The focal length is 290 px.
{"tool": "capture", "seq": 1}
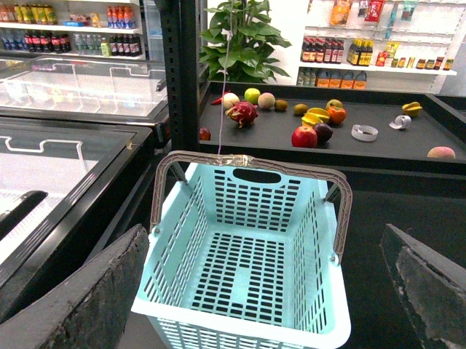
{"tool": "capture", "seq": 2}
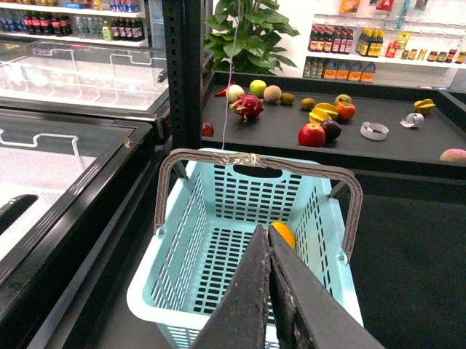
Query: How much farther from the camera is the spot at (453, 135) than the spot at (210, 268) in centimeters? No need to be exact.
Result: 62
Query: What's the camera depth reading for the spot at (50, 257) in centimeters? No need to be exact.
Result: 45
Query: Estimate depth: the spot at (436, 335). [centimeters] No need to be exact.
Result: 55
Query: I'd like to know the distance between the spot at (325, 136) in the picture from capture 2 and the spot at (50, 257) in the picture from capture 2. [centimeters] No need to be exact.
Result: 97
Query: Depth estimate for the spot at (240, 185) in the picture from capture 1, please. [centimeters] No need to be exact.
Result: 71
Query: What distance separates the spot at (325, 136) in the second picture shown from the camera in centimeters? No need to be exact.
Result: 112
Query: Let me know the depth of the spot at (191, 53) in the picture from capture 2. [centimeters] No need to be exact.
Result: 75
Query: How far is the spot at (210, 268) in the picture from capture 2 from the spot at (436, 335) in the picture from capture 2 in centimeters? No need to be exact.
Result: 46
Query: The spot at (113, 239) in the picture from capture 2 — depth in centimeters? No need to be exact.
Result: 60
